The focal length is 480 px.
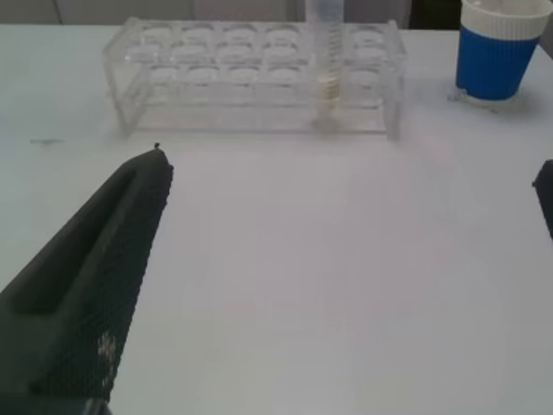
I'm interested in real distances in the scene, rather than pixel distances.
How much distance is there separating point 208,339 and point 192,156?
0.172 meters

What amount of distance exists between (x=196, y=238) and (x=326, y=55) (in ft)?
0.570

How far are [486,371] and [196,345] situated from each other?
0.507 ft

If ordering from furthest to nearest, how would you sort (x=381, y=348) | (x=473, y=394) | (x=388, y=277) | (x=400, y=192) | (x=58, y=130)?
1. (x=58, y=130)
2. (x=400, y=192)
3. (x=388, y=277)
4. (x=381, y=348)
5. (x=473, y=394)

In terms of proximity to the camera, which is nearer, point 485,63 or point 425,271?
point 425,271

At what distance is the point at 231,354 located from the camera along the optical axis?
0.263 m

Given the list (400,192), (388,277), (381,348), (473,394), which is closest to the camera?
(473,394)

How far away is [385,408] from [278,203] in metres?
0.163

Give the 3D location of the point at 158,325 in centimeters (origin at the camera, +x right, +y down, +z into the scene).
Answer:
(-6.6, 6.6, 27.9)

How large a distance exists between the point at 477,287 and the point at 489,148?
157 millimetres

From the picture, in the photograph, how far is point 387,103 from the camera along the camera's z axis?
1.329 ft

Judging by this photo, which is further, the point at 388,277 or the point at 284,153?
the point at 284,153

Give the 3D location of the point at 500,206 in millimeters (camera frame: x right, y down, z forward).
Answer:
(163, -1, 339)

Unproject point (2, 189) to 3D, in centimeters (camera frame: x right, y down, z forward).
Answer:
(-20.4, -1.4, 37.5)

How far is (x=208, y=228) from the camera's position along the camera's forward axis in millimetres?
335

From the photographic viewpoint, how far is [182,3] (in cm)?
135.2

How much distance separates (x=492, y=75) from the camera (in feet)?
1.373

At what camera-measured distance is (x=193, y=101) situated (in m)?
0.433

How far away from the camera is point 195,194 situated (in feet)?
1.189

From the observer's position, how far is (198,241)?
32.5 cm

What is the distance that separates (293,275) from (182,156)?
0.504 ft

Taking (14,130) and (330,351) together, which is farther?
(14,130)

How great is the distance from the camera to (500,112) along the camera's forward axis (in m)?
0.434
